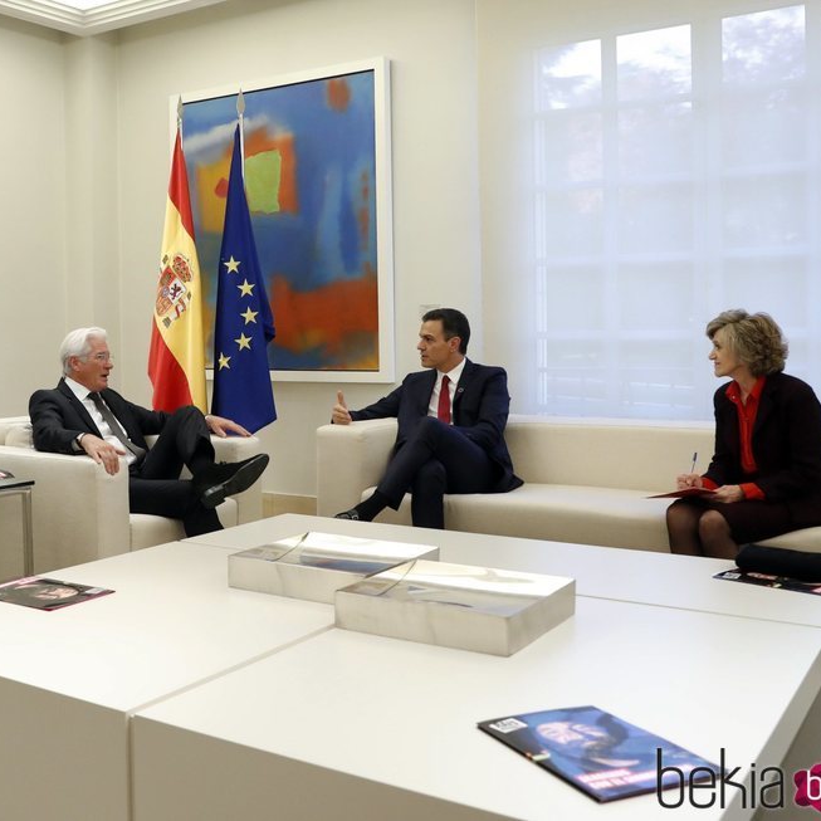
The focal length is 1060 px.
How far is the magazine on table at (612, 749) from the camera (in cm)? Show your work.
Edge pixels: (478, 725), (718, 776)
Actual size ≈ 34.3 cm
Size in pixels = sqrt((718 - 478)^2 + (776 - 725)^2) = 245 px
Distance = focal length * actual size / size in pixels = 1060 * 34.3 / 245 = 148.4 cm
